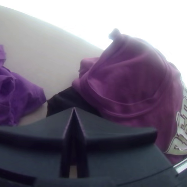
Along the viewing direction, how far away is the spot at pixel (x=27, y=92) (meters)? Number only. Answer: 0.210
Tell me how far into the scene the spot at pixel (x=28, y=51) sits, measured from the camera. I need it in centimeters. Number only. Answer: 31.0
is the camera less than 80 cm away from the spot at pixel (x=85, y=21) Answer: yes
